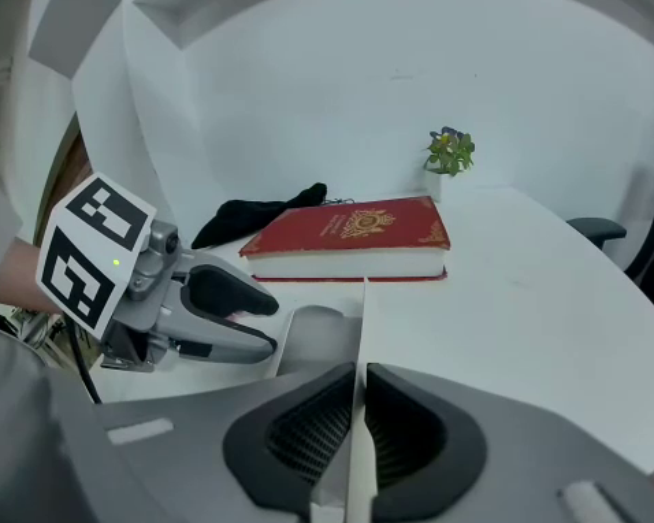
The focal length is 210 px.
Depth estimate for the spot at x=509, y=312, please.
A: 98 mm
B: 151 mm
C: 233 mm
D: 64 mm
B
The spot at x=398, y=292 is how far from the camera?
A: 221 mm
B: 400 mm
A
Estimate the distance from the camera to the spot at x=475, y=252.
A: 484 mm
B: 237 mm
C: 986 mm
B
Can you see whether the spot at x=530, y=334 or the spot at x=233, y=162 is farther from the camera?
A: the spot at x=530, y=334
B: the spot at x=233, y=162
B
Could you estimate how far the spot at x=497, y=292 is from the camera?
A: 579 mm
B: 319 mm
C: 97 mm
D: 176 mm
D
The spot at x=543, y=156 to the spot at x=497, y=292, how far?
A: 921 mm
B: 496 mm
B
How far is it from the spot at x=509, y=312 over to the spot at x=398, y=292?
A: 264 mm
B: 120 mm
B
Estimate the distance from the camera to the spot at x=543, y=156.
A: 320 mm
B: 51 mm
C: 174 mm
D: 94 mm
A
